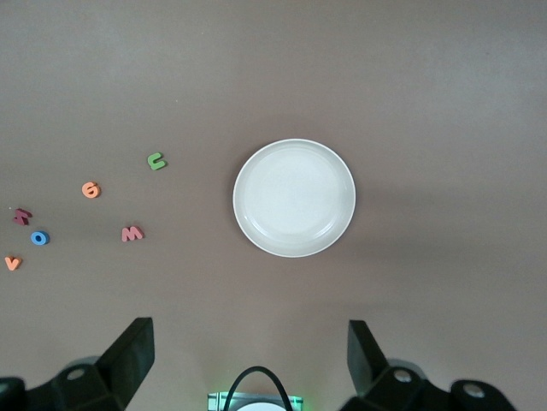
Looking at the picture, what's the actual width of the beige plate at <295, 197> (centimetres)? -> My estimate is 20.0 cm.
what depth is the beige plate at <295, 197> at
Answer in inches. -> It's about 21.9 in away.
